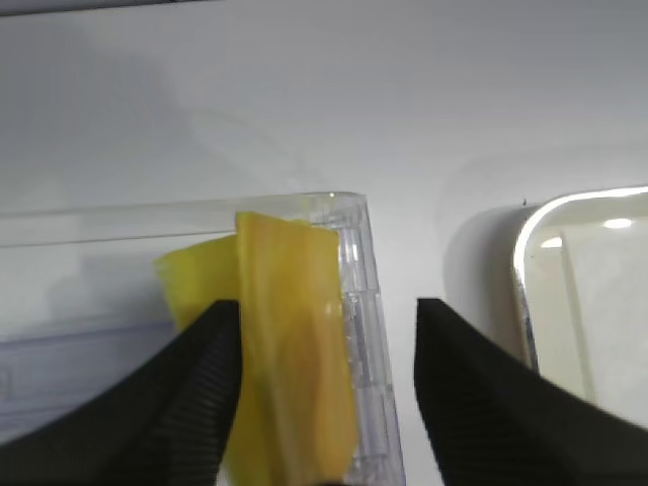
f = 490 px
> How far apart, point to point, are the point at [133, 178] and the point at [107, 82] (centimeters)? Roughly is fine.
about 4 cm
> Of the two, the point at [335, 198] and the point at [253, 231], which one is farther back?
the point at [335, 198]
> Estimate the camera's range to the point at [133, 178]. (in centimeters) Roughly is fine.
about 22 cm
